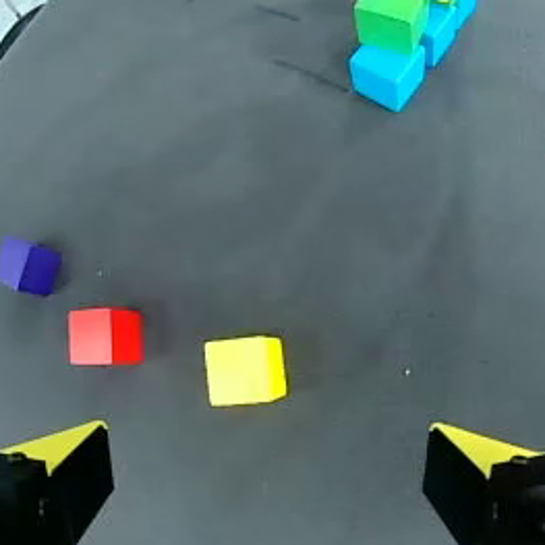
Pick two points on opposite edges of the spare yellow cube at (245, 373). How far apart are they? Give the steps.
Actual size ≈ 3.0 cm
Endpoints: (242, 339), (249, 405)
Size in the image = √((249 - 242)² + (405 - 339)²) = 66 px
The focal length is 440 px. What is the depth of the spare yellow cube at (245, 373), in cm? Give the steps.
Distance from the camera = focal length · actual size / size in the image = 440 · 3.0 / 66 = 20.0 cm
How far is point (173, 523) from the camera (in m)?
0.219
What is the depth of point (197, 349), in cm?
23.3
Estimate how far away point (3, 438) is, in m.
0.262
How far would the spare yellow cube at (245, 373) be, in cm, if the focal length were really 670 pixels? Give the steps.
Distance from the camera = focal length · actual size / size in the image = 670 · 3.0 / 66 = 30.5 cm
